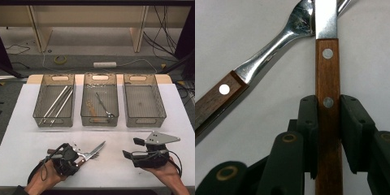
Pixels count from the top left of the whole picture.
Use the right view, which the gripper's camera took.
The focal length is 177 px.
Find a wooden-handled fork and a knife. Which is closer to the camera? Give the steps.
Wooden-handled fork: at (263, 57), depth ≈ 11.0 cm
Knife: at (327, 73), depth ≈ 8.8 cm
Depths: 8.8 < 11.0
Closer to the camera: knife
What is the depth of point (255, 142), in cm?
10.8
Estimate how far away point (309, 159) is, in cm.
6.9
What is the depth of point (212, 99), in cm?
10.2
